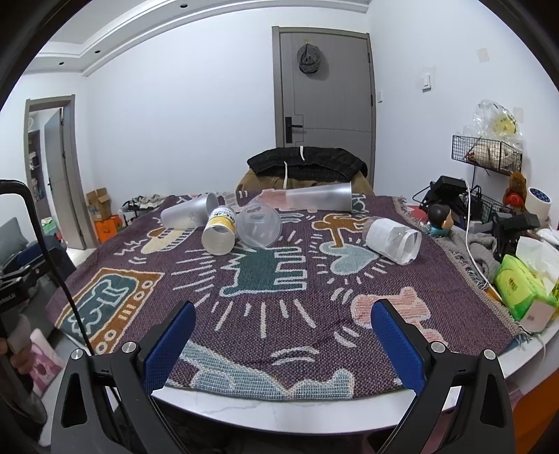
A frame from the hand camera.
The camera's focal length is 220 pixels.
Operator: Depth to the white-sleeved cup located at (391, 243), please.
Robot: Roughly 0.332 m
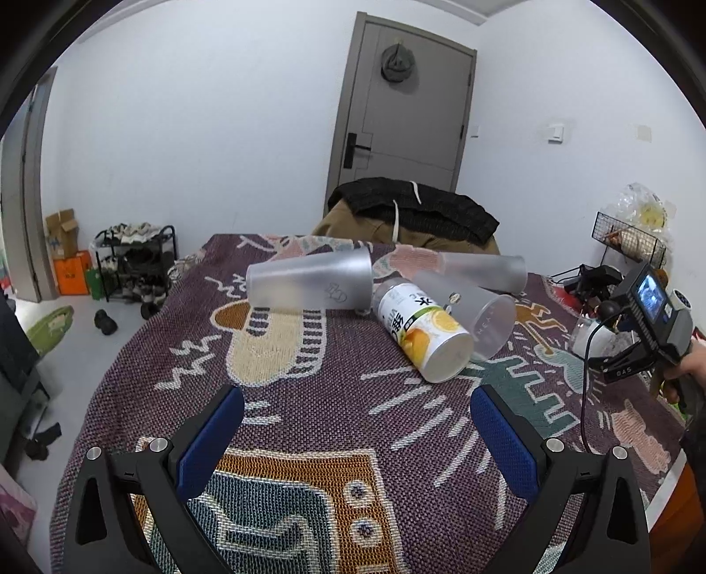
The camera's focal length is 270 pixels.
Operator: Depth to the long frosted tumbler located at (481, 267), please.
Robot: Roughly 0.491 m
